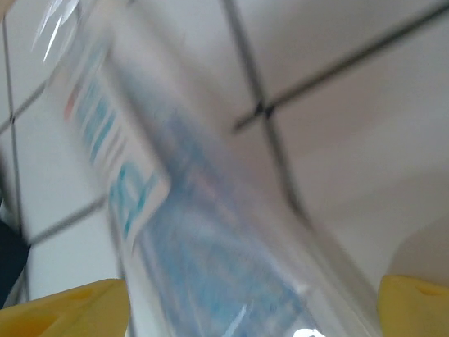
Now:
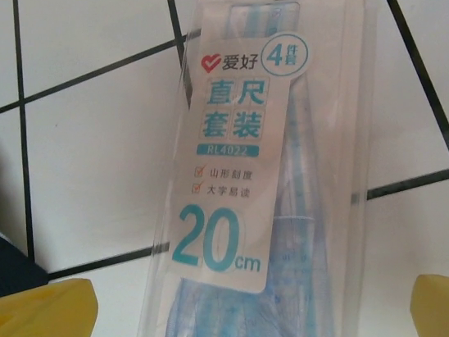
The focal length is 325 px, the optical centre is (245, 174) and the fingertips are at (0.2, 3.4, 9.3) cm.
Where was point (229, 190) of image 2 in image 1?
[117, 153]
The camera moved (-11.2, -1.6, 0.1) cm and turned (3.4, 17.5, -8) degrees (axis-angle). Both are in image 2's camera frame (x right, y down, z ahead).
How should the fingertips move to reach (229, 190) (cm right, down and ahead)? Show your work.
Same point in image 1: (117, 153)
Lens distortion: small
Without the rotation = (117, 153) rotated by (-3.4, -17.5, 8) degrees = (-13, 141)
Shift in x = -13 - 229 = -242 px
Pixels from centre = -13 - 245 = -258 px
Depth = (focal length · move right - pixels from centre · move ahead) / shift = (325 · (-11.2) - (-258) · 0.1) / (-242) = (-3640 - (-25.8)) / (-242) = -3614.2 / (-242) = 14.9 cm
Right of the camera = (x - centre x) · depth / focal length = (229 - 245) · 14.9 / 325 = -0.7 cm
Down from the camera = (y - centre y) · depth / focal length = (190 - 174) · 14.9 / 325 = 0.7 cm
From the fingertips = (right, down, depth) - fingertips = (-0.7, 0.7, 14.9) - (0.2, 3.4, 9.3) = (-0.9, -2.7, 5.6) cm
Would the fingertips close on that exact spot? no
